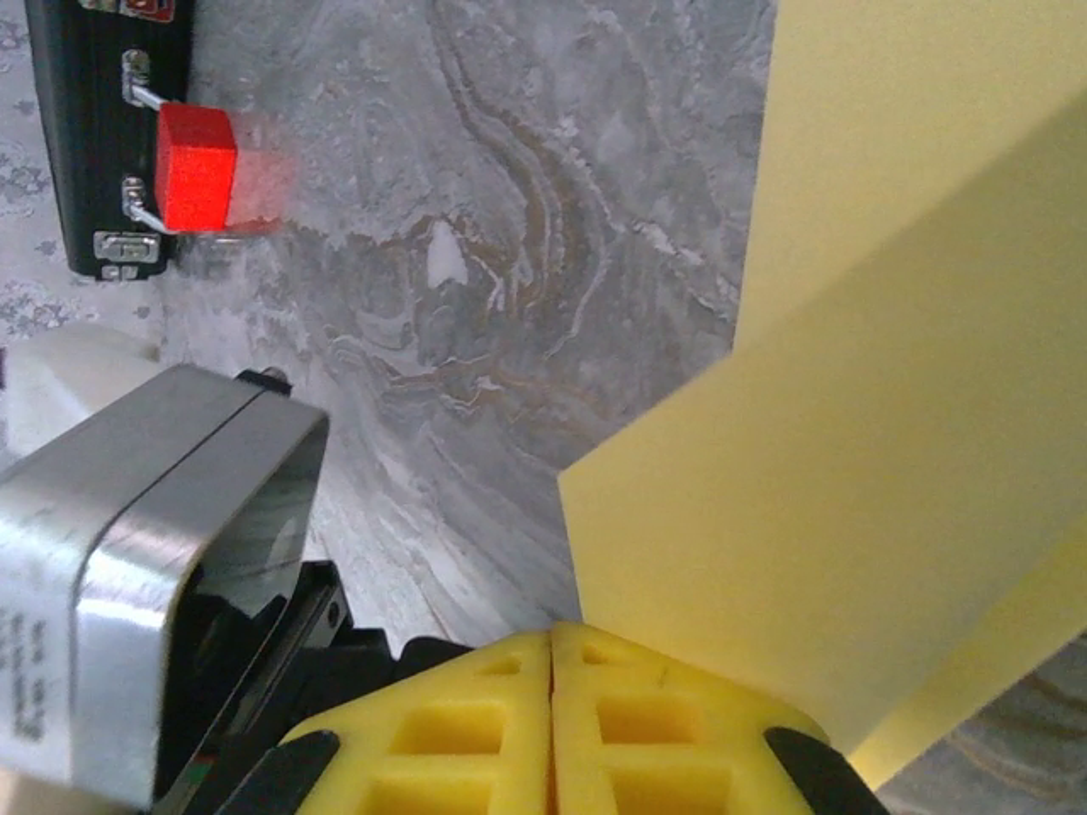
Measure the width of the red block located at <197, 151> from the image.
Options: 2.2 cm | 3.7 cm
3.7 cm
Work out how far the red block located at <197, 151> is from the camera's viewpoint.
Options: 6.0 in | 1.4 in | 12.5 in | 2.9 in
12.5 in
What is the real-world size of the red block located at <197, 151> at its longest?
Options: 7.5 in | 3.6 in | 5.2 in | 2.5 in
2.5 in
